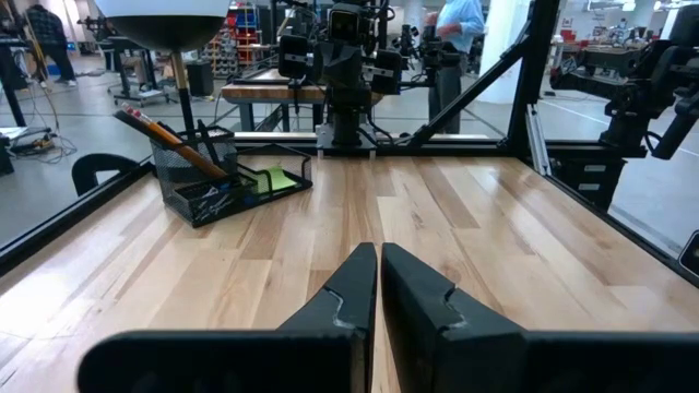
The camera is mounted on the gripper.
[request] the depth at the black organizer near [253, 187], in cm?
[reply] about 53 centimeters
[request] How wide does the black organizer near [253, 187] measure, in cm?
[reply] about 13 centimeters
